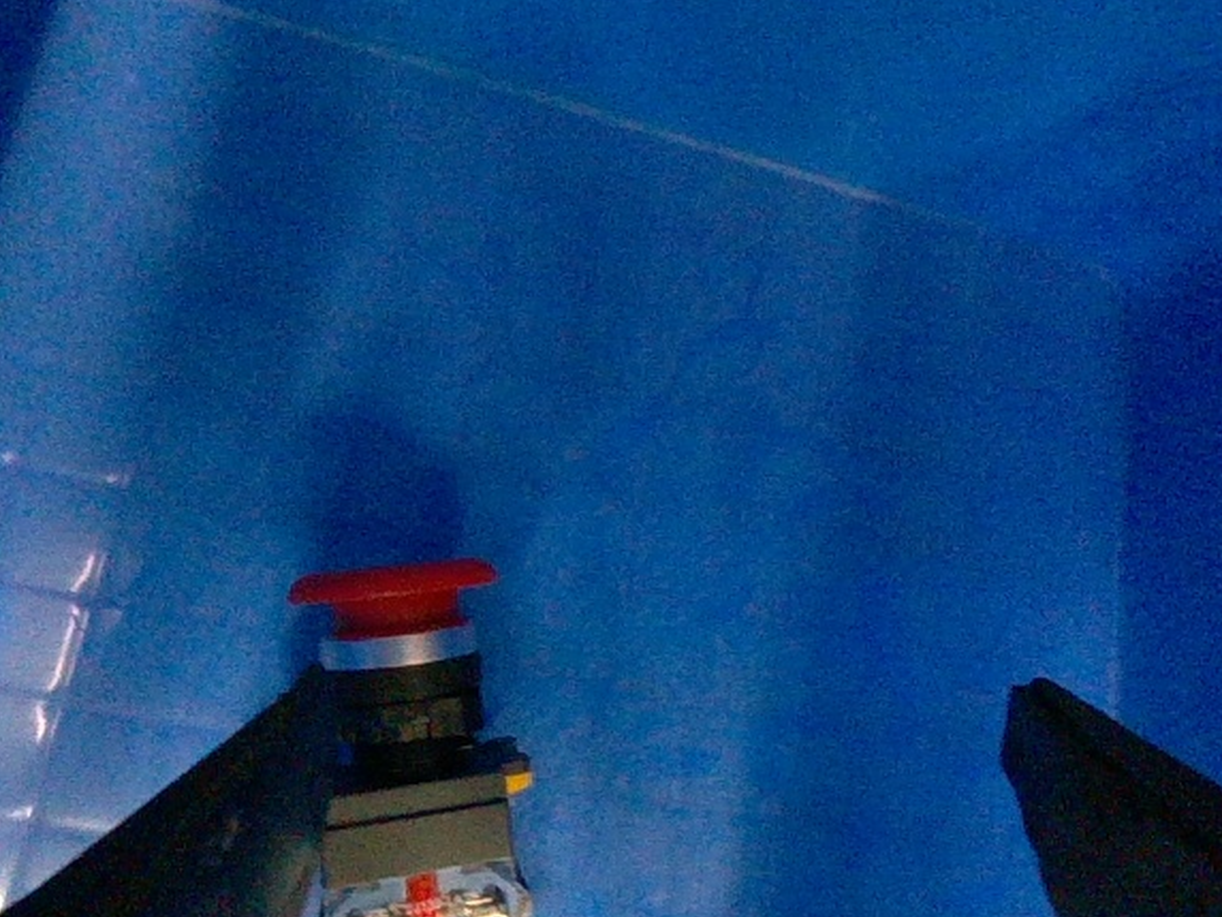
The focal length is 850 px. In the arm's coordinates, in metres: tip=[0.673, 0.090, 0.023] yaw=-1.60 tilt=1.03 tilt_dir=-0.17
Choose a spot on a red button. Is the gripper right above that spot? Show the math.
Red button: at (406, 721)
Going straight down, the gripper lands at: (525, 822)
Error right in the image ≈ -0.028 m
Error up in the image ≈ 0.012 m
Image right, in the arm's axes = (cos(yaw), sin(yaw)) = (cos(-1.60), sin(-1.60)) = (-0.029, -1.000)
Image up, in the arm's axes = (-sin(yaw), cos(yaw)) = (1.000, -0.029)
Move = error right × image right + error up × image up = -0.028 × (-0.029, -1.000) + 0.012 × (1.000, -0.029) = (0.013, 0.028) m
Goal = tip + move = (0.673, 0.090) + (0.013, 0.028) = (0.686, 0.118) m
Distance to move = √(0.013² + 0.028²) = 0.031 m
Lined up (within 0.02 m)? 0.031 ≥ 0.02, so no
